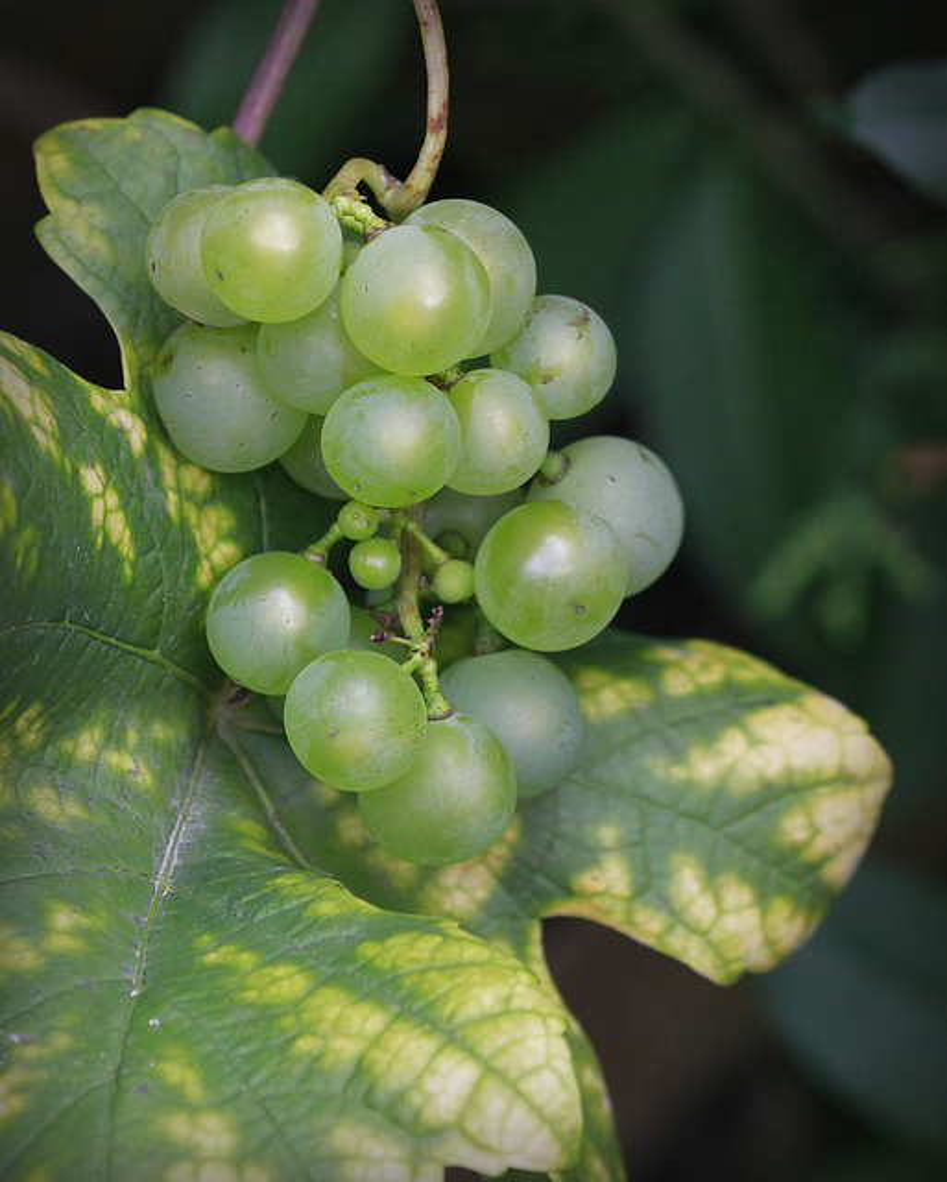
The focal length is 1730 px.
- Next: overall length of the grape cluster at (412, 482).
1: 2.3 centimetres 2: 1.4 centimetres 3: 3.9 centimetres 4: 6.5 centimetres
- 4
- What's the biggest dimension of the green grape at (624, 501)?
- 1.6 centimetres
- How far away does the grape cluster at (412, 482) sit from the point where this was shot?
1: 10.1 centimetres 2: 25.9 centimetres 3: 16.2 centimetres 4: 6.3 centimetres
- 3
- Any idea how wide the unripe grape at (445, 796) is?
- 1.5 centimetres
